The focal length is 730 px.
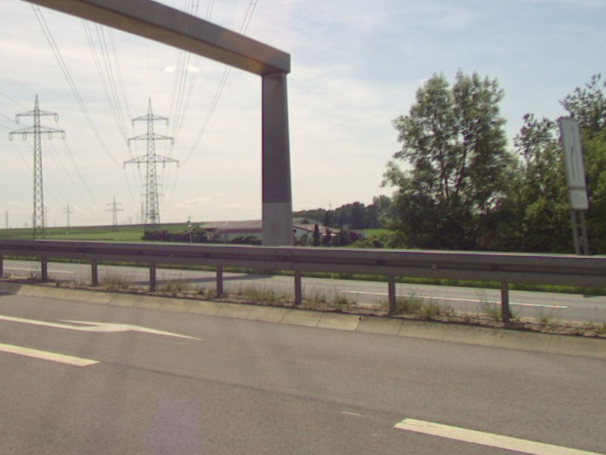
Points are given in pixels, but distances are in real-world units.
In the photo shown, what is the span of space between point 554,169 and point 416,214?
6520mm

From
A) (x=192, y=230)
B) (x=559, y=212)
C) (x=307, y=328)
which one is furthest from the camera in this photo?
(x=559, y=212)

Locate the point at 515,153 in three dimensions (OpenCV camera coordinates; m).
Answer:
(11.16, -3.99, 43.59)

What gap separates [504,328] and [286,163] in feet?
48.0

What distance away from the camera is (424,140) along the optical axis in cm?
3879

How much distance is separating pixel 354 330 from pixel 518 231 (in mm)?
28445

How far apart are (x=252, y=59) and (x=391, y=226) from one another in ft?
70.1

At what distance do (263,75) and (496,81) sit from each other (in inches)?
790

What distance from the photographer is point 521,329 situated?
8514mm

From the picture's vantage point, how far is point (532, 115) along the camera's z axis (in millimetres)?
43853

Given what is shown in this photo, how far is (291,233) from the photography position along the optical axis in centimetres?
2264

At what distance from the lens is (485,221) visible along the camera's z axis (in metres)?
38.2

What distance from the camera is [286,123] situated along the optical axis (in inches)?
895

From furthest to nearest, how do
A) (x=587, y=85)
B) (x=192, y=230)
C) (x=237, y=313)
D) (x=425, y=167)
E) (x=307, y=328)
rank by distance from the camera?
1. (x=587, y=85)
2. (x=425, y=167)
3. (x=192, y=230)
4. (x=237, y=313)
5. (x=307, y=328)

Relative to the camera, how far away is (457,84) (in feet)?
131

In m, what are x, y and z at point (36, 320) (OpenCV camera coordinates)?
(-3.55, 1.23, 9.40)

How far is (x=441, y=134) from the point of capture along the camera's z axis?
125 feet

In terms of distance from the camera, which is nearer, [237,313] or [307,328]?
[307,328]

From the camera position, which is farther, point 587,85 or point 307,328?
point 587,85

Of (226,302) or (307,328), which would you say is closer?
(307,328)

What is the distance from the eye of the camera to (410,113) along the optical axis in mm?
40101

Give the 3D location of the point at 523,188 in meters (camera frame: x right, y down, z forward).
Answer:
(9.78, -1.79, 36.94)

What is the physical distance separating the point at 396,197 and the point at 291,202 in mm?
19770
